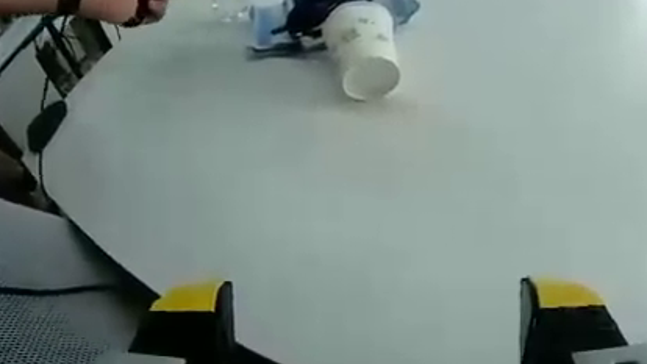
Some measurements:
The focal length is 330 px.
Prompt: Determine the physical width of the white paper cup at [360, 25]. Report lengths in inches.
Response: Maybe 2.2 inches.

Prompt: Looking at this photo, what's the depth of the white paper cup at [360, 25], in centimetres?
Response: Maybe 28.6 centimetres.

